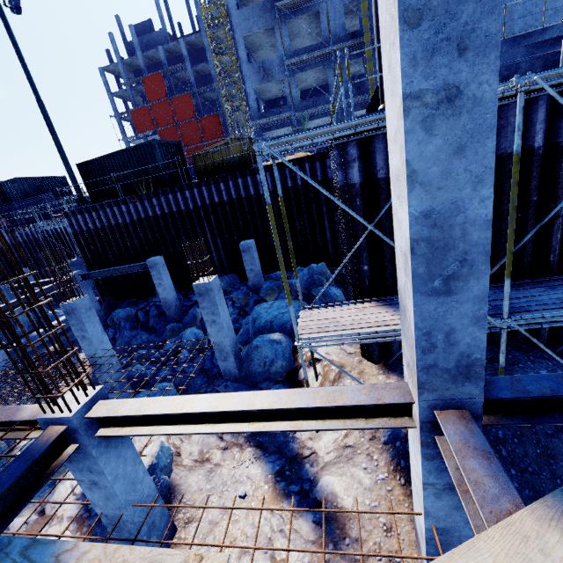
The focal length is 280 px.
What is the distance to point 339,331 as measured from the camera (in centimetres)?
620

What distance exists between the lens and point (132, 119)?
53875 millimetres

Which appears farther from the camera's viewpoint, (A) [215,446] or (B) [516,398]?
(A) [215,446]

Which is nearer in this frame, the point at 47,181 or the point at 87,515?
the point at 87,515

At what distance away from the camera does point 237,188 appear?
14750mm

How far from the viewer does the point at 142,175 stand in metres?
16.0

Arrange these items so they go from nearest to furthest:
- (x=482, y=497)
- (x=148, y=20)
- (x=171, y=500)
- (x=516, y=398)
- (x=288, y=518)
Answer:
(x=482, y=497)
(x=516, y=398)
(x=288, y=518)
(x=171, y=500)
(x=148, y=20)

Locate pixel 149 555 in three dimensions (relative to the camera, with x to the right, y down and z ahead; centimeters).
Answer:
(-103, 214, 220)

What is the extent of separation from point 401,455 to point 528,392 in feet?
11.6

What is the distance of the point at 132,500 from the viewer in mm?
4602

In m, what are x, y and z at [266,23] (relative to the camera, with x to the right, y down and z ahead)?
(-1.27, -22.59, 24.62)

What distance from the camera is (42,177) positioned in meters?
33.4

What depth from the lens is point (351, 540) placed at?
15.8 ft

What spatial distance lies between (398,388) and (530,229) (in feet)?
18.1

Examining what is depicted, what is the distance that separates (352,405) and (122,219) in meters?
17.1

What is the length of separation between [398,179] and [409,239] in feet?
1.79

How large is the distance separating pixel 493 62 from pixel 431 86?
379 millimetres

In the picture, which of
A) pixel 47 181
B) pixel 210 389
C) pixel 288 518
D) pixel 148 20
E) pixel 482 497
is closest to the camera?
pixel 482 497

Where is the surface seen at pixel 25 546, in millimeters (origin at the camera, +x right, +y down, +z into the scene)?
(-2231, 2308, 2449)

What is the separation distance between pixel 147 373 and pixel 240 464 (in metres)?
6.65

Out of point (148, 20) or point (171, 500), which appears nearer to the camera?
point (171, 500)

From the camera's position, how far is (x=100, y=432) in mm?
4145

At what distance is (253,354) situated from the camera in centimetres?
933
